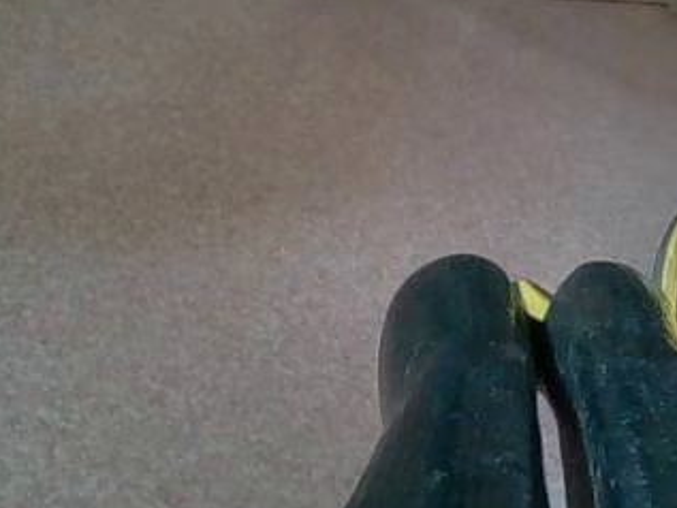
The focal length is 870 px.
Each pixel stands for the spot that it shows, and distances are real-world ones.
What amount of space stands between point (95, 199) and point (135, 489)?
0.06 metres

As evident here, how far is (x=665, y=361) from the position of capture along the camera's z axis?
70 mm

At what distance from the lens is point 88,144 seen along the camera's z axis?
7.31 inches

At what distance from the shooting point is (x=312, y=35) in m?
0.23

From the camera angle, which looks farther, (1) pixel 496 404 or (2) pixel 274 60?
(2) pixel 274 60

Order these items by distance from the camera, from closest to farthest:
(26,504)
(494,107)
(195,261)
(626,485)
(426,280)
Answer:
1. (626,485)
2. (426,280)
3. (26,504)
4. (195,261)
5. (494,107)

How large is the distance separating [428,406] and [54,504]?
0.297 feet

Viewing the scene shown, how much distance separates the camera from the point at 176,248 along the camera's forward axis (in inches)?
6.96

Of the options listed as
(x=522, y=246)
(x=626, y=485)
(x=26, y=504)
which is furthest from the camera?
(x=522, y=246)

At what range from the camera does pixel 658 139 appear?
0.862 ft

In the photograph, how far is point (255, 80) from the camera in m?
0.21

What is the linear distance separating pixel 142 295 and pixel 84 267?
0.01 m

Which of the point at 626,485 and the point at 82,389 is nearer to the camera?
the point at 626,485

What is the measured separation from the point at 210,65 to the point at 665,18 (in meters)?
0.20

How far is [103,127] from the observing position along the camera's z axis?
19.0 cm

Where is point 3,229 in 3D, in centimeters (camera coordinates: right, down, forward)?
(-6.0, -0.4, 16.7)

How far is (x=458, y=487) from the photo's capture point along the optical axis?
0.06 meters

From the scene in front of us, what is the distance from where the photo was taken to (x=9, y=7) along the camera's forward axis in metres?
0.20

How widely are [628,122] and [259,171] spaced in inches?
5.10

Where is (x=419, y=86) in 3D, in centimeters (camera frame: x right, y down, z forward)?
(2.2, -4.6, 23.6)

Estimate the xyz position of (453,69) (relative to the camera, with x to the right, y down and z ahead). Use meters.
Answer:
(0.033, -0.053, 0.246)

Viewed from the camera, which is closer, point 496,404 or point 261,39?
point 496,404
